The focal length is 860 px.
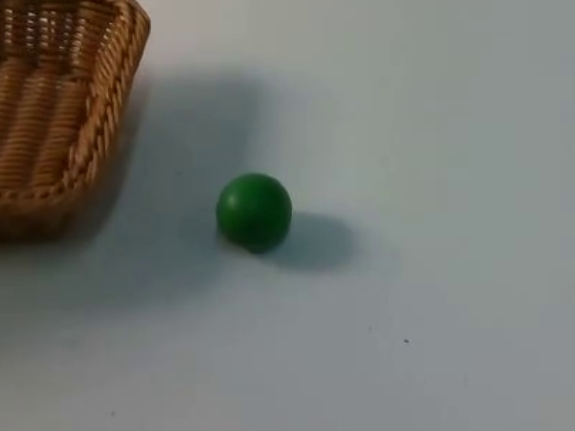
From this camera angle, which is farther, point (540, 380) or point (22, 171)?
point (22, 171)

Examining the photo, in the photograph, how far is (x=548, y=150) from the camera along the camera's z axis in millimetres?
546

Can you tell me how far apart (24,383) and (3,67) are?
25.2 cm

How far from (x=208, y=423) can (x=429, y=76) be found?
0.970 ft

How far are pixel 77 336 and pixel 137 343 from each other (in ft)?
0.11

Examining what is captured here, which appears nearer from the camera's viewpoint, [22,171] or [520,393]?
[520,393]

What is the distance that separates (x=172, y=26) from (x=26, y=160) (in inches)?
6.86

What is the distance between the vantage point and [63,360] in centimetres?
47.6

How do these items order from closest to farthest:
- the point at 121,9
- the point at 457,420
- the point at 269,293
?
the point at 457,420 → the point at 269,293 → the point at 121,9

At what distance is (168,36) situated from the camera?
66.4 cm

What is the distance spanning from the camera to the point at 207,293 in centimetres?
49.6

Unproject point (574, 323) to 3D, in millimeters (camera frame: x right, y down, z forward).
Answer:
(153, 58, 458)

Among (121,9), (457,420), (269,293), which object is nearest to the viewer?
(457,420)

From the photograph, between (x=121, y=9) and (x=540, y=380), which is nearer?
(x=540, y=380)

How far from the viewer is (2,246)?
1.754 feet

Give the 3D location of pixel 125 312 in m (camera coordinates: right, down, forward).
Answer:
(-0.090, 0.054, 0.493)

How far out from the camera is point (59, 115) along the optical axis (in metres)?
0.58

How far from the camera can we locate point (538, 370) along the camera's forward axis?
441 mm

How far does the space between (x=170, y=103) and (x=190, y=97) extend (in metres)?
0.01

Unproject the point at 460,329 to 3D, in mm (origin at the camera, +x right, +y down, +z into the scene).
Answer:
(93, 61, 463)

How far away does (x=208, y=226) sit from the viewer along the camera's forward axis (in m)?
0.53

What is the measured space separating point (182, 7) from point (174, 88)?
9.8 cm

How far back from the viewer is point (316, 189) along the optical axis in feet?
1.78
